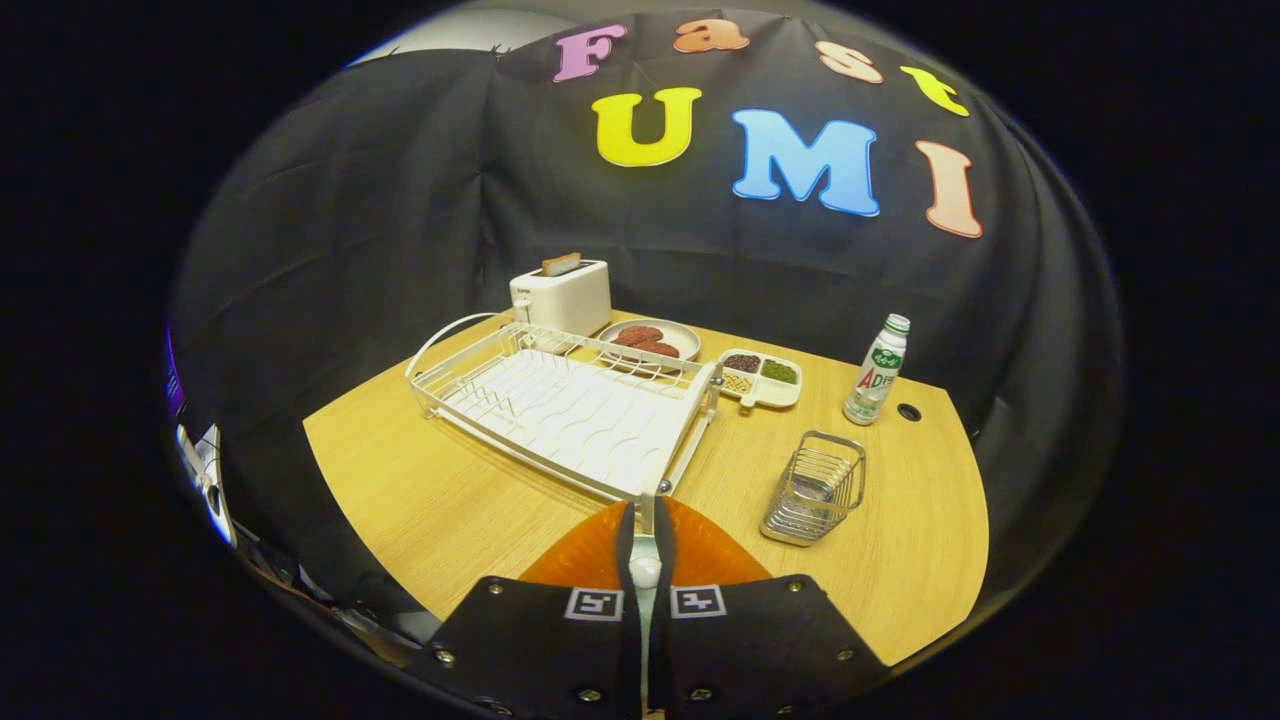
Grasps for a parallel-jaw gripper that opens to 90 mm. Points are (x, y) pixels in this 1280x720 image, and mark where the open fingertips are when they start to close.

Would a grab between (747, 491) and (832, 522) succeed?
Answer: No

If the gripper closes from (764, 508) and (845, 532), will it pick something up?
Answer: Yes

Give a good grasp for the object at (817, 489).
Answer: [[769, 487], [846, 522]]

